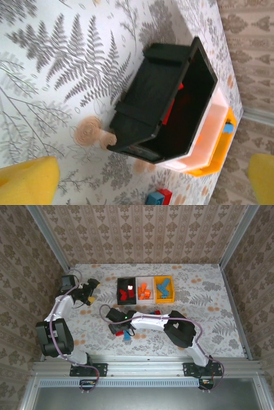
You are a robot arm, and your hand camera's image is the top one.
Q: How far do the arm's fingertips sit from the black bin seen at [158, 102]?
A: 0.148m away.
